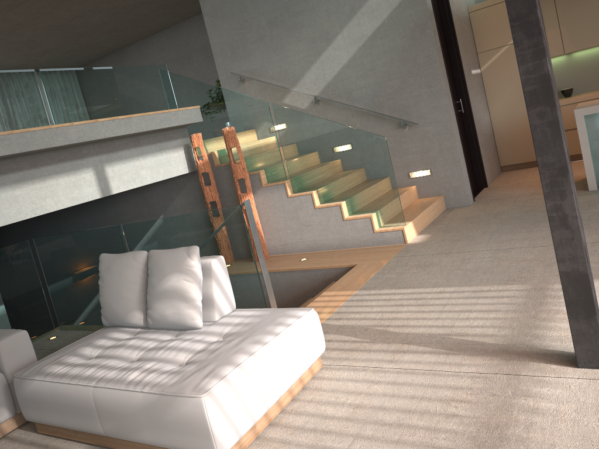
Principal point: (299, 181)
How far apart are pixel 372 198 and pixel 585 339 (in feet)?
10.5

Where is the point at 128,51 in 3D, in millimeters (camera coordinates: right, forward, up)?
(-4107, 12451, 3119)

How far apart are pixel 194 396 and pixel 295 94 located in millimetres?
5462

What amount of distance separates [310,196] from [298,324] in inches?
118

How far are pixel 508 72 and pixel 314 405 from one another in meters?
6.45

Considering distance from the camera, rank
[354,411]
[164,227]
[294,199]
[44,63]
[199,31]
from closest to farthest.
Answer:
[354,411] < [164,227] < [294,199] < [199,31] < [44,63]

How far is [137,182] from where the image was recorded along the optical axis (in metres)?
5.75

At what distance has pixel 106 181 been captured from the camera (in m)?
5.42

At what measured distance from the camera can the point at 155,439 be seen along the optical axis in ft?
7.97

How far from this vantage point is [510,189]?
6634 millimetres

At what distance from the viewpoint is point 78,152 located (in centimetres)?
521

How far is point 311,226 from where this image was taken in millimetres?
5871

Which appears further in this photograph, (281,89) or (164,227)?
(281,89)

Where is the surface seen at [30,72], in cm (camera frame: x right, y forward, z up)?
(-250, 482, 102)

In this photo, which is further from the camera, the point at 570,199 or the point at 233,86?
the point at 233,86

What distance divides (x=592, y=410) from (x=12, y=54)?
11.7 meters

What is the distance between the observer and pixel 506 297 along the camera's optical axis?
3414 mm

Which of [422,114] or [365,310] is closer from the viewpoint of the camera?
[365,310]

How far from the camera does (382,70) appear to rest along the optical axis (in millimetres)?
6520

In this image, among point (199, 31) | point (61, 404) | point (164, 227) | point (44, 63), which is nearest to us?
point (61, 404)

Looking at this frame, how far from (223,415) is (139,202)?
5.41 m

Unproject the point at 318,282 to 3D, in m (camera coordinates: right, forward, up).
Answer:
(0.20, 5.31, -1.04)

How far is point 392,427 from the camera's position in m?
2.34
